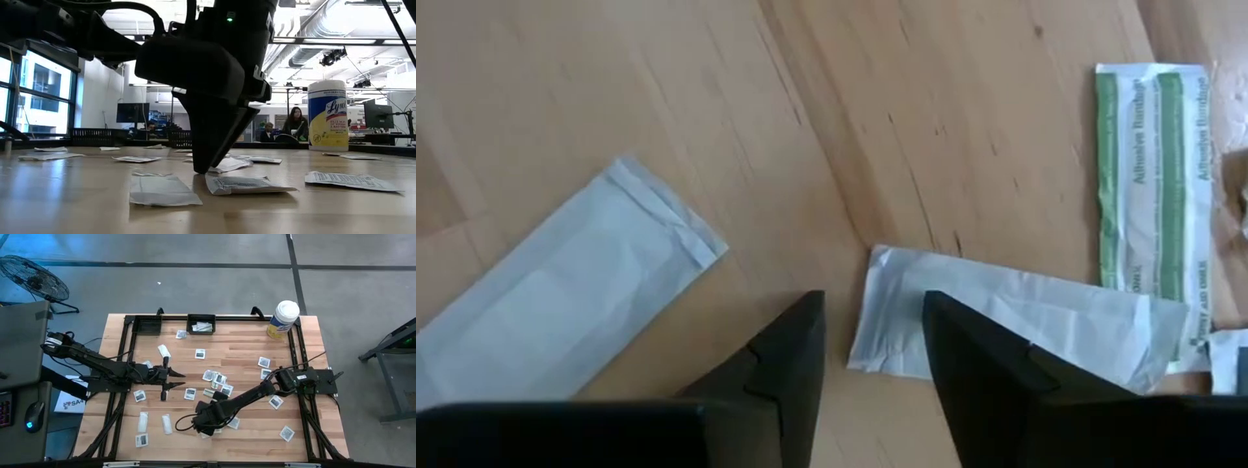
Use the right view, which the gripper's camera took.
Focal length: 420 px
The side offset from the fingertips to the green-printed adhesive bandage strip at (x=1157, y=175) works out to 7.3 cm to the right.
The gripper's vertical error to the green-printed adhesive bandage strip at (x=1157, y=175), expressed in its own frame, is 3.1 cm up.
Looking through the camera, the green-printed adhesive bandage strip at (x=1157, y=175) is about 11.0 cm away.
